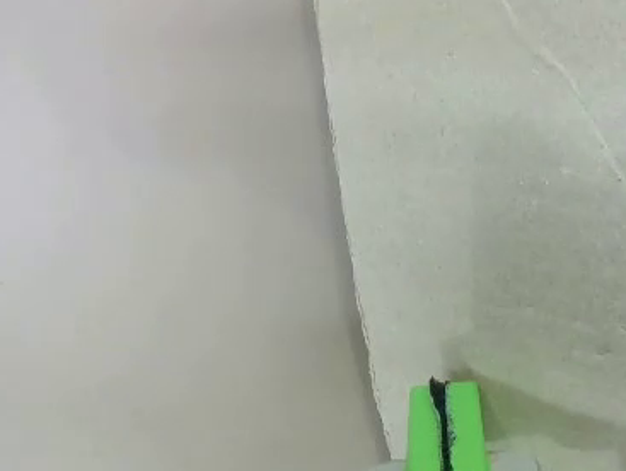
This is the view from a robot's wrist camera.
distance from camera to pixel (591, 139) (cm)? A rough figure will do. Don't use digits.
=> thirteen centimetres
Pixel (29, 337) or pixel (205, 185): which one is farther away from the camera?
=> pixel (29, 337)
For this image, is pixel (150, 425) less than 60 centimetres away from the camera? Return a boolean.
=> true
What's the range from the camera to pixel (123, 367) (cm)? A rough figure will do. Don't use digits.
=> twenty-four centimetres
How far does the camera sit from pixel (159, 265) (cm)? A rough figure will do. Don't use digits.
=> twenty-two centimetres
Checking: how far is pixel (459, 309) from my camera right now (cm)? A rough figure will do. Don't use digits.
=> sixteen centimetres
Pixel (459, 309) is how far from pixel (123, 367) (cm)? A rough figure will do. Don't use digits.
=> fifteen centimetres
